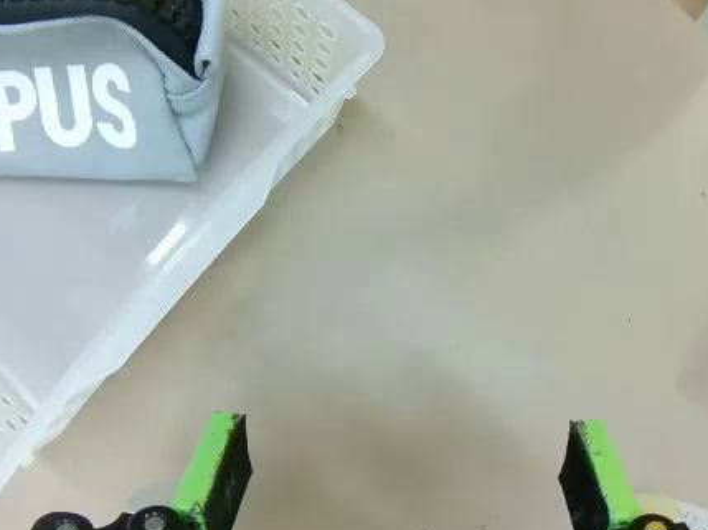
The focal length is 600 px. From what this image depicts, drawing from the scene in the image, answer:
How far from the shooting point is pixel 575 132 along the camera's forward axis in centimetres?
28.4

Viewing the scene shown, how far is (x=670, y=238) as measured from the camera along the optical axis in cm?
28.2

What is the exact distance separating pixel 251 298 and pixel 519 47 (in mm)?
184

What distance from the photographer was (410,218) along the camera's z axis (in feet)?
0.879

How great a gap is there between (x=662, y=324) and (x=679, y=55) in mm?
159

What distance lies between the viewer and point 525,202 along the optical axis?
0.275 meters

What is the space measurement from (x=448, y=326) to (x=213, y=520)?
17.4 cm

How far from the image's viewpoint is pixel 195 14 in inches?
7.42

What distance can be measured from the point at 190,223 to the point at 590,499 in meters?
0.203

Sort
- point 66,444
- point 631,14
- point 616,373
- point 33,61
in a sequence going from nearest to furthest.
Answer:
point 33,61, point 66,444, point 616,373, point 631,14

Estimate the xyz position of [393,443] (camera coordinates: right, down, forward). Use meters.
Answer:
(0.017, 0.078, 0.254)

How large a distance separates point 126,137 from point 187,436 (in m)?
0.128

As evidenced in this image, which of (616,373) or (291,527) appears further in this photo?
(616,373)

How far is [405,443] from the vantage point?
0.254 m

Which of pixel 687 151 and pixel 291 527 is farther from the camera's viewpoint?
pixel 687 151

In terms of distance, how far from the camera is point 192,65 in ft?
0.647

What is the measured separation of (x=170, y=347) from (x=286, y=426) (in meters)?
0.060

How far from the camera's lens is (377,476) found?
0.251 meters

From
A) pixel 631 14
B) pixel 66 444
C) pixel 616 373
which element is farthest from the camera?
pixel 631 14

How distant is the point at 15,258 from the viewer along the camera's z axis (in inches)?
9.71

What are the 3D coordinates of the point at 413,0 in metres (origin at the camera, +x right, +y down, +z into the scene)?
(0.030, -0.135, 0.285)

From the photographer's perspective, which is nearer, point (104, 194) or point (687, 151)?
point (104, 194)

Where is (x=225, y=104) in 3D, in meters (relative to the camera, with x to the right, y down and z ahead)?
(-0.059, -0.073, 0.264)
